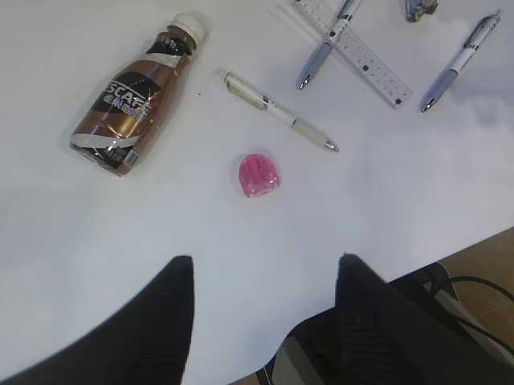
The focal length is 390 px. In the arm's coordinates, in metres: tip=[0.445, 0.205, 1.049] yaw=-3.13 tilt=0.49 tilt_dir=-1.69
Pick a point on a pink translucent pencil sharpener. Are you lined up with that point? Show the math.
Pink translucent pencil sharpener: at (261, 173)
Going straight down, the gripper lands at: (241, 244)
Offset right in the picture ≈ 0.018 m
Offset up in the picture ≈ 0.070 m
Picture right, in the arm's axes = (cos(yaw), sin(yaw)) = (cos(-3.13), sin(-3.13)) = (-1.000, -0.012)
Picture up, in the arm's axes = (-sin(yaw), cos(yaw)) = (0.012, -1.000)
Move = offset right × picture right + offset up × picture up = 0.018 × (-1.000, -0.012) + 0.070 × (0.012, -1.000) = (-0.017, -0.070) m
Target = tip + move = (0.445, 0.205) + (-0.017, -0.070) = (0.428, 0.135) m
Length of the move = √((-0.017)² + (-0.070)²) = 0.072 m
Lined up (within 0.02 m)? 0.072 ≥ 0.02, so no
